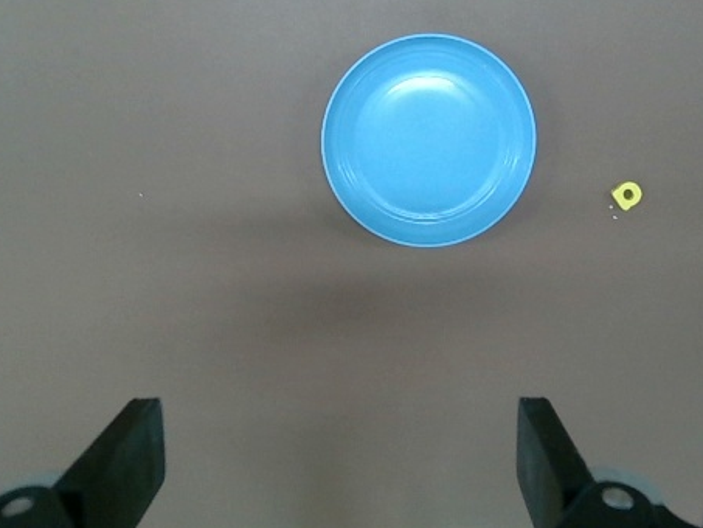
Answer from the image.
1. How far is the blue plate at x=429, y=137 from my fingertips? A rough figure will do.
42 cm
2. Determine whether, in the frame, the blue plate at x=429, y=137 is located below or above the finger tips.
above
